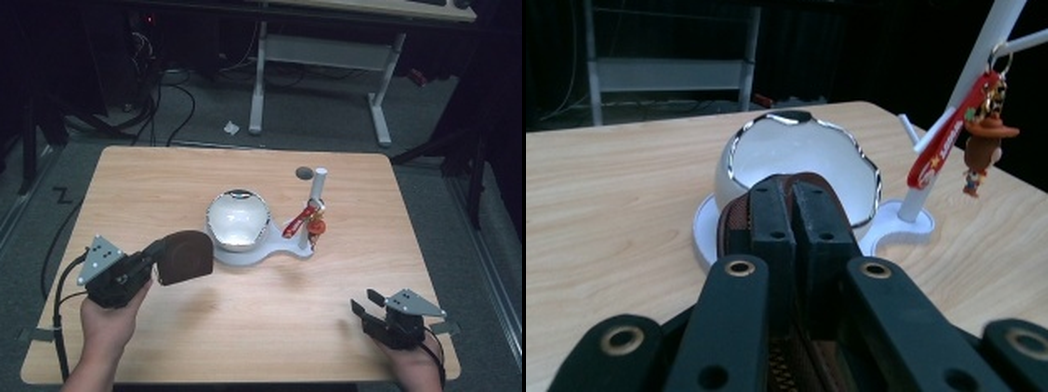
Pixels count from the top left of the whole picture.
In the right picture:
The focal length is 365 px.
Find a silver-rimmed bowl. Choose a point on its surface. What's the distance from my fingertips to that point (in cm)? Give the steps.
Where the fingertips would meet: pixel (781, 215), depth ≈ 11.4 cm
Silver-rimmed bowl: pixel (797, 148), depth ≈ 32.8 cm
Forward = object depth − fingertip depth = 32.8 − 11.4 = 21.4 cm
Right of the fingertips ≈ 3.3 cm
Down from the fingertips ≈ -4.6 cm
Total distance = √(forward² + right² + down²) = √(21.4² + 3.3² + (-4.6)²) = 22.1 cm
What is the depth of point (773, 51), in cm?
202.8
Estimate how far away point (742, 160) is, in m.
0.293
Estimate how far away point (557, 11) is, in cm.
152.9
